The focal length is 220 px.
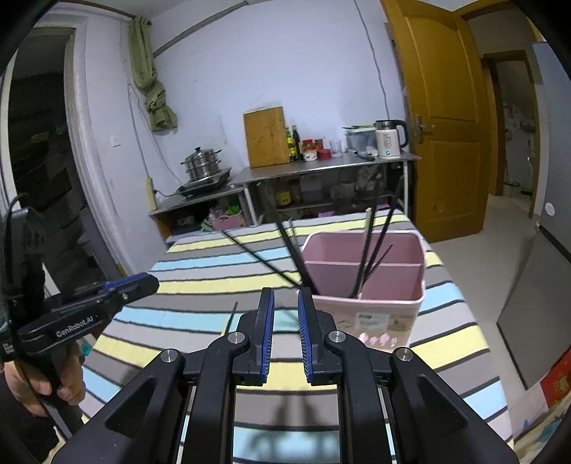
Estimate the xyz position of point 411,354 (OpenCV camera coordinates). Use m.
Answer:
(0.047, 0.042, 0.063)

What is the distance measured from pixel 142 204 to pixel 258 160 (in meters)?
0.91

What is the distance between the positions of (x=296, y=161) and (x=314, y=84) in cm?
63.2

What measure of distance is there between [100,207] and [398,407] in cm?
153.2

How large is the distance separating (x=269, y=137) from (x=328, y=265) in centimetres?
145.4

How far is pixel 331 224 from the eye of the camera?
1.982ft

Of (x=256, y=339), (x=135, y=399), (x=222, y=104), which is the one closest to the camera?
(x=135, y=399)

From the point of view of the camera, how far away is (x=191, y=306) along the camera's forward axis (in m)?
0.42

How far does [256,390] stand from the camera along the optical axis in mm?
239

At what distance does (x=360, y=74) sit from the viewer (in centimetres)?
122.8

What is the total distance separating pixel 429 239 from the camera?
57.16 inches

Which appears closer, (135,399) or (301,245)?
(135,399)

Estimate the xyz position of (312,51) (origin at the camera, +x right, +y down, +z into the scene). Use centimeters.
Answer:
(21.2, -138.9, 117.3)

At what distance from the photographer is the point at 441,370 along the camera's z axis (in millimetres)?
189

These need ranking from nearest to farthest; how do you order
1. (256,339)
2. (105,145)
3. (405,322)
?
(256,339), (405,322), (105,145)

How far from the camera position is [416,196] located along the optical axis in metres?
1.30

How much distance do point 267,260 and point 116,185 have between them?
1.21m

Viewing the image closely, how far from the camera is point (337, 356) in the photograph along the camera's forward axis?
0.231ft

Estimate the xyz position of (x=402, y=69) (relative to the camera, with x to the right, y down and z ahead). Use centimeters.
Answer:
(74.5, -106.6, 90.9)

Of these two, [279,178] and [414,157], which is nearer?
[414,157]

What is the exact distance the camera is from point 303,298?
11.1 centimetres

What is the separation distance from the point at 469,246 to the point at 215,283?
1.84 meters

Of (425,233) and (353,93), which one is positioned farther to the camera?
(425,233)
